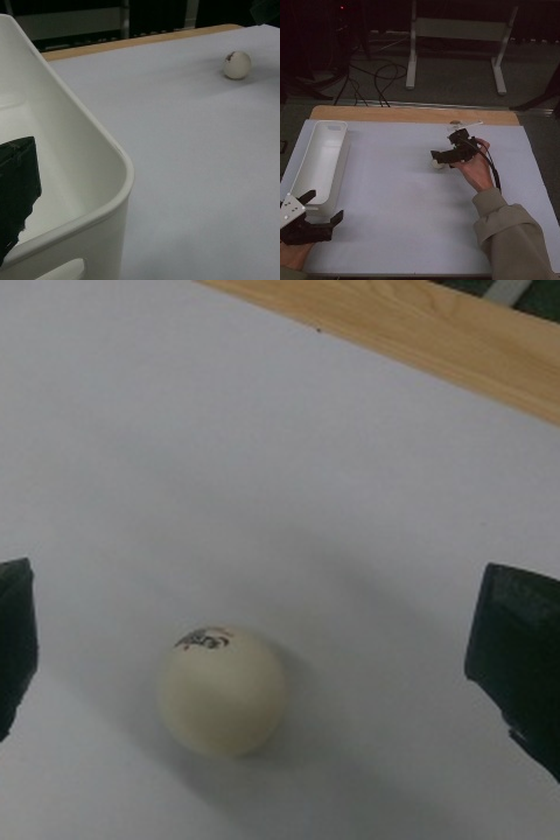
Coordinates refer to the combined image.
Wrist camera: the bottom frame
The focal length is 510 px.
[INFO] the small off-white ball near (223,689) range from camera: 14.4 cm
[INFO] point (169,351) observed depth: 26.1 cm
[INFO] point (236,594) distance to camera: 19.9 cm
